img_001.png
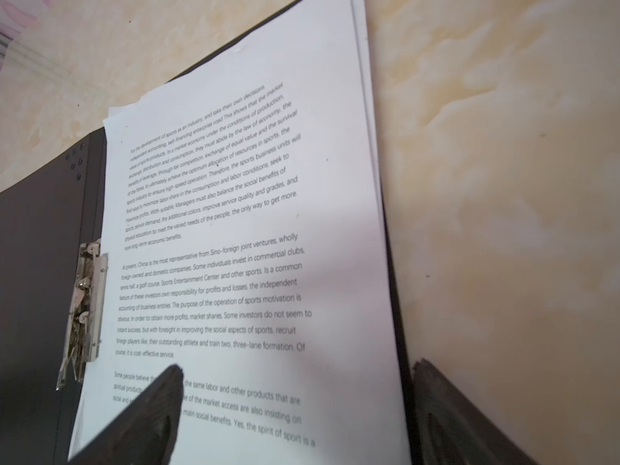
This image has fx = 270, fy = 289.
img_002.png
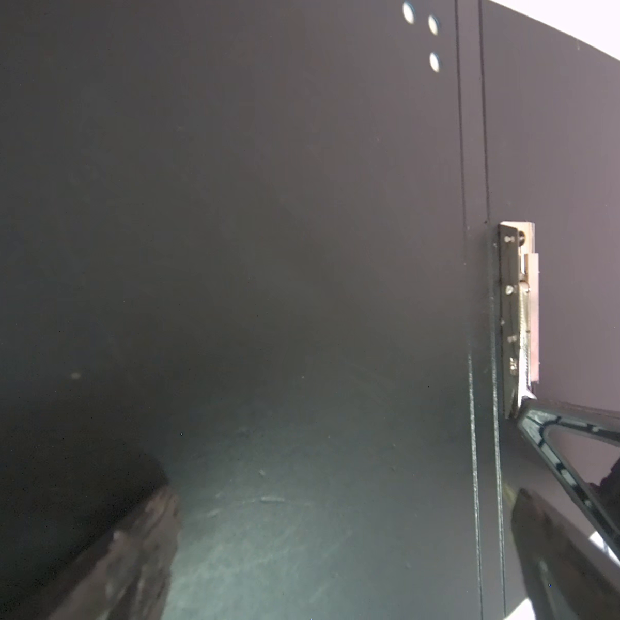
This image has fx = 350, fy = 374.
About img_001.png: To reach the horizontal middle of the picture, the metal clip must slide right.
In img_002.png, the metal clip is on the right.
